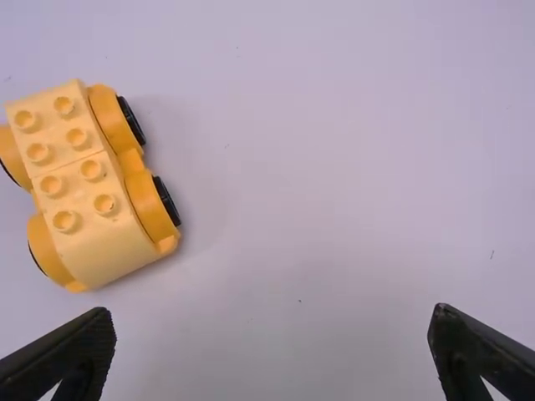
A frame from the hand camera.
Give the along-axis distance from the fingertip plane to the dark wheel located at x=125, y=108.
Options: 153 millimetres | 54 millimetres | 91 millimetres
91 millimetres
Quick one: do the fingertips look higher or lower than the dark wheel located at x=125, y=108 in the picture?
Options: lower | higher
lower
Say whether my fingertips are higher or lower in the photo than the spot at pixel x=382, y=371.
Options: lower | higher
higher
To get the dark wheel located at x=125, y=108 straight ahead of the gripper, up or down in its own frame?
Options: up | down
up
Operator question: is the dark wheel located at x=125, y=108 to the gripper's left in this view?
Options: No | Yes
Yes
